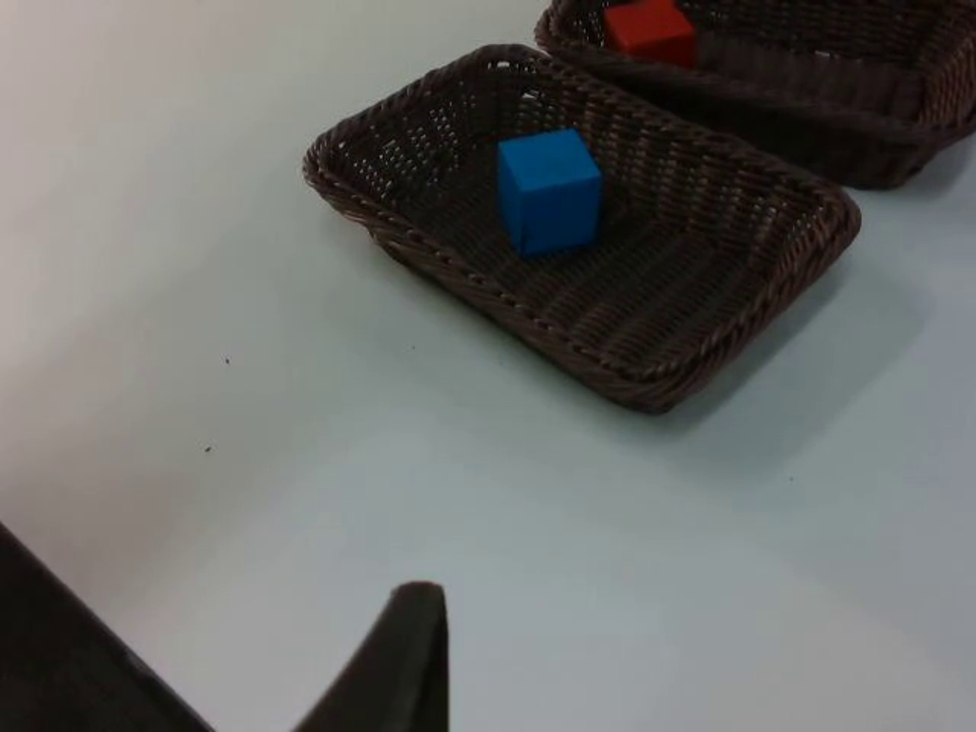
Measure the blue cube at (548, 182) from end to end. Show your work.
True size ≈ 6.9 cm
Endpoints: (541, 135), (560, 249)
Apparent size = √((560 − 541)² + (249 − 135)²) = 116 px
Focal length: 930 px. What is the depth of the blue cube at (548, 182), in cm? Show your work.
Distance = focal length × true size / apparent size = 930 × 6.9 / 116 = 55.3 cm
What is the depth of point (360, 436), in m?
0.50
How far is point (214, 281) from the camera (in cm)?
59.2
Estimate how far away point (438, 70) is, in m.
0.62
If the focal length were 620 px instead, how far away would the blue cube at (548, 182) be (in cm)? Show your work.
Distance = focal length × true size / apparent size = 620 × 6.9 / 116 = 36.9 cm
